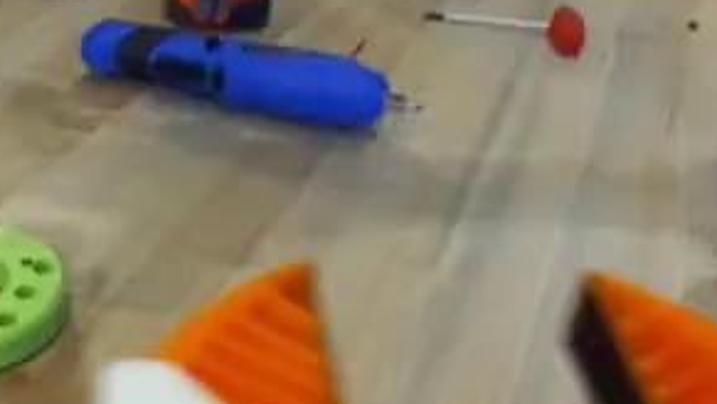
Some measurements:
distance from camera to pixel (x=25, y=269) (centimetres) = 39.5
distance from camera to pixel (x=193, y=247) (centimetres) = 46.2
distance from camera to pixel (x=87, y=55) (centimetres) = 58.6
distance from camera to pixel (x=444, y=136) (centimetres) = 60.1
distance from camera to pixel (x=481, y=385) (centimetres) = 40.9
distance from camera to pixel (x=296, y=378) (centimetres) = 13.3
